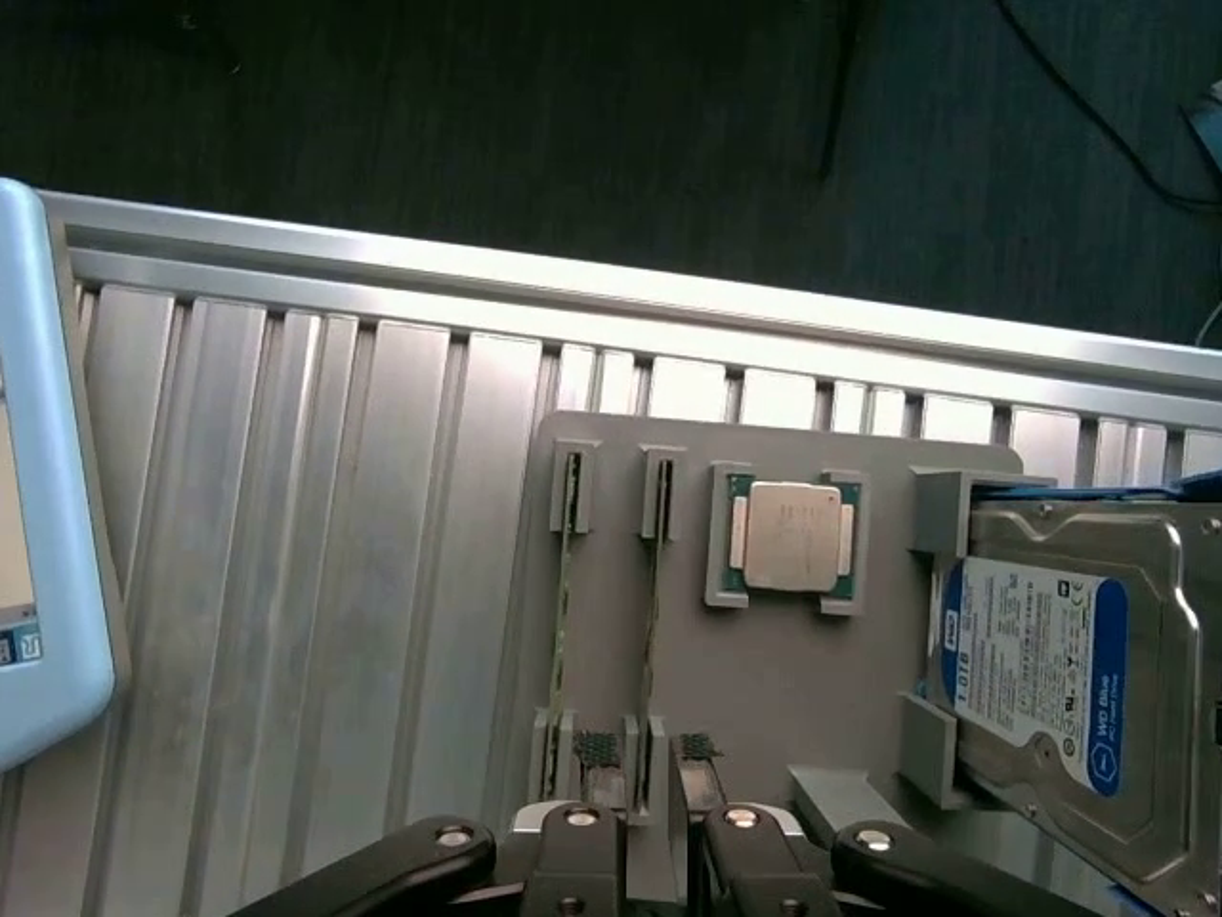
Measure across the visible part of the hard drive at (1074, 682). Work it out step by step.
Physical size: about 9.9 cm
Edges: (1074, 503), (1074, 849)
Size in pixels = 849 - 503 = 346 px
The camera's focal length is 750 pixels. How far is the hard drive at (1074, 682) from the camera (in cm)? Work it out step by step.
Distance = focal length * physical size / size in pixels = 750 * 9.9 / 346 = 21.5 cm
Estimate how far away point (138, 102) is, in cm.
116.2
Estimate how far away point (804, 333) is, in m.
0.332
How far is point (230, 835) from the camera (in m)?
0.310
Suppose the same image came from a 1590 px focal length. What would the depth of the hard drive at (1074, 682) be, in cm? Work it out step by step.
Distance = focal length * physical size / size in pixels = 1590 * 9.9 / 346 = 45.5 cm
